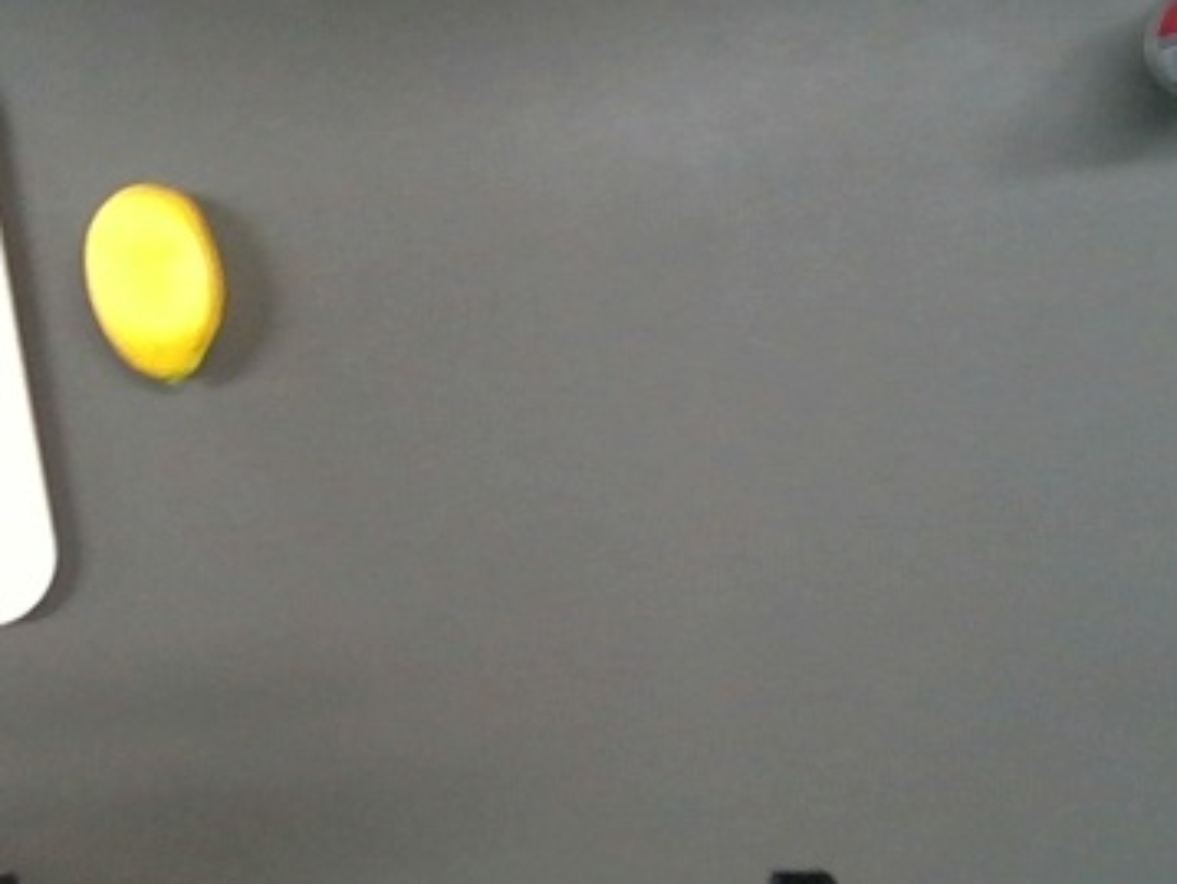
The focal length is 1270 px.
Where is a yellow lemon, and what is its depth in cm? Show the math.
Location: (152, 261)
Edge pixels: (154, 185), (154, 376)
Size in pixels = 376 - 185 = 191 px
Actual size: about 8.3 cm
Distance from the camera = focal length * actual size / size in pixels = 1270 * 8.3 / 191 = 55.2 cm
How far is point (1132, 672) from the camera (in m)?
0.611
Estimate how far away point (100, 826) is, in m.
0.623
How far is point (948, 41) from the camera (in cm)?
57.0
